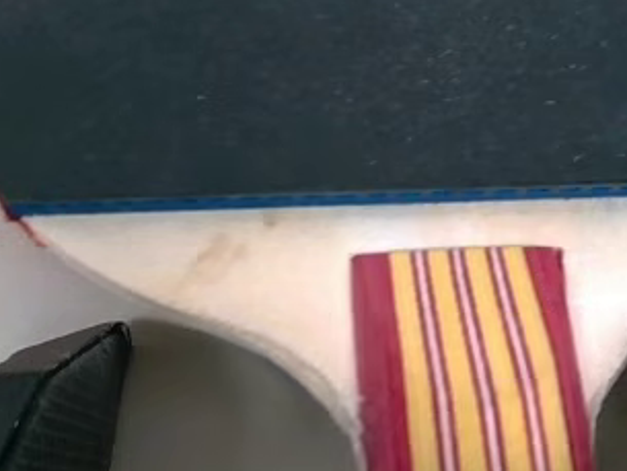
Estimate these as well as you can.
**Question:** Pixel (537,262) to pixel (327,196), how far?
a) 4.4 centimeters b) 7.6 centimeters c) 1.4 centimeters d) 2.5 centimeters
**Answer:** d

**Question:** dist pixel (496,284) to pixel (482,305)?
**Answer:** 0.3 centimeters

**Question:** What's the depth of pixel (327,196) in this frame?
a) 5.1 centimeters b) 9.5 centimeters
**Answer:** b

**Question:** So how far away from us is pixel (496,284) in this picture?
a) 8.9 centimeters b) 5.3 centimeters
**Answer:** a

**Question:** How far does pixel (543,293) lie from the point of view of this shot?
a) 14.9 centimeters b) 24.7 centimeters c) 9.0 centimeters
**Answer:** c

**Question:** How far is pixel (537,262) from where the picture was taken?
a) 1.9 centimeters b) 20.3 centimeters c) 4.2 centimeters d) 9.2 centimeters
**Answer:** d

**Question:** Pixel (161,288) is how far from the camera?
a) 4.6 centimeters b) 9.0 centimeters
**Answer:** b

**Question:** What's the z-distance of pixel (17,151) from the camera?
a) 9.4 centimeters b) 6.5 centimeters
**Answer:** a

